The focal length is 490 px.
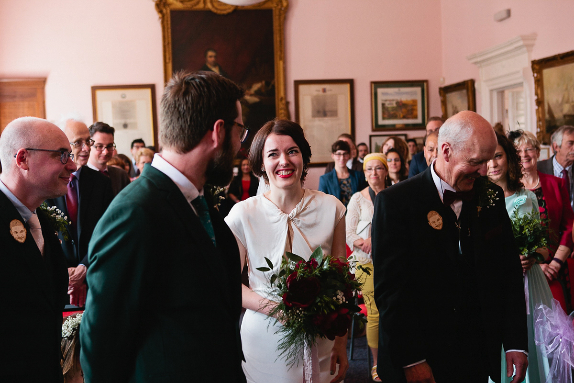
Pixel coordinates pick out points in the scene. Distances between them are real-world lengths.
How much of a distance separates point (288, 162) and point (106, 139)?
2.72 metres

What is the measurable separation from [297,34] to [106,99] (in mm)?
4282

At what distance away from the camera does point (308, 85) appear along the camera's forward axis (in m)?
10.7

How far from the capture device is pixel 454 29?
1039 centimetres

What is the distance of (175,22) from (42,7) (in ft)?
8.62

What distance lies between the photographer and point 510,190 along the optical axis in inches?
136

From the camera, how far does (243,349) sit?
2.42 metres

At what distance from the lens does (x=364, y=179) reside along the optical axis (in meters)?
6.54

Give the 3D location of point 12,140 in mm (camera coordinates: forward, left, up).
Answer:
(2117, 1194, 220)

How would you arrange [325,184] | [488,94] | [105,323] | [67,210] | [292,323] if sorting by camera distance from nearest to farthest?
[105,323] → [292,323] → [67,210] → [325,184] → [488,94]

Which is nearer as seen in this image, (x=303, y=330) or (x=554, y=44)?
(x=303, y=330)

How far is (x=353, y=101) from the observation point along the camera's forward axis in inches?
425

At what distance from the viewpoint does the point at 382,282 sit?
2.11m

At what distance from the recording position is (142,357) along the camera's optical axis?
4.43ft

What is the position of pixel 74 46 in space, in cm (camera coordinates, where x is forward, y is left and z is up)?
(995, 434, 297)

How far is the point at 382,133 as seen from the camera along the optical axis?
10.9 meters

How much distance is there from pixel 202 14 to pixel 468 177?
9228 mm

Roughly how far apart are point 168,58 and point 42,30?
8.27 ft

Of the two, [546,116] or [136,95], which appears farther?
[136,95]

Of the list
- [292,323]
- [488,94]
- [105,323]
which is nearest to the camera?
[105,323]

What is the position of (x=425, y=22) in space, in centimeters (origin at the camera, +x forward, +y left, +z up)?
(1090, -311, 379)

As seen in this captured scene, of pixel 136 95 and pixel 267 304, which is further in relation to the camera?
pixel 136 95

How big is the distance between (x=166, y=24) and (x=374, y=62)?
4.54 m
